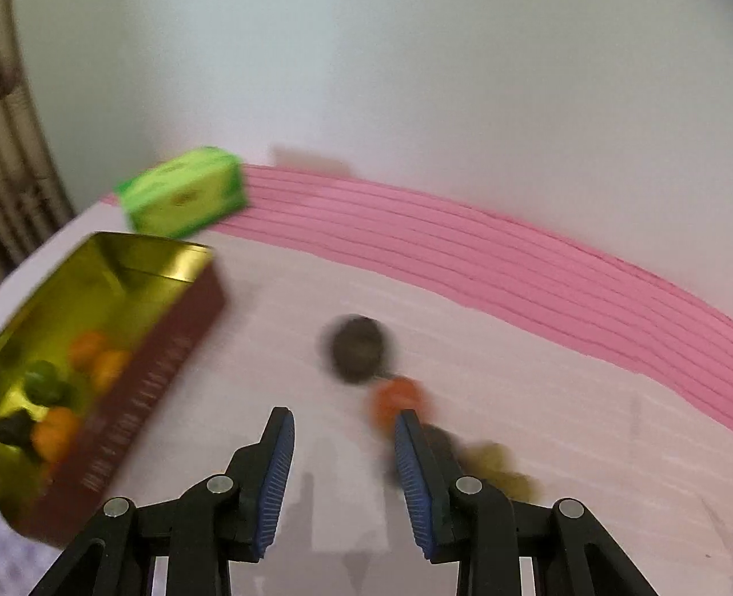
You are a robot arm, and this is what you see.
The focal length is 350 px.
i need the depth for the spot at (435, 513)
[centimeters] Answer in a sentence. -> It's 6.8 cm away.
How far is the spot at (81, 358) from where the picture was taken? [centimeters] Tell me briefly. -> Around 19.1 cm.
How far off is the spot at (435, 513) from the spot at (436, 332)? [centimeters] Tell me briefly. -> approx 18.0 cm
So how far away from us is the spot at (182, 333) in this picture? [centimeters] Tell me briefly. -> 21.0 cm from the camera.
Which has the larger depth value, the spot at (436, 332) or the spot at (430, 189)? Answer in a sentence. -> That would be the spot at (430, 189).
what is distance of the spot at (324, 94) to the camera
[centimeters] Answer in a sentence. -> It's 35.3 cm away.
What distance is the spot at (254, 420) from the camera at? [centimeters] Tell me briefly. -> Around 19.5 cm.
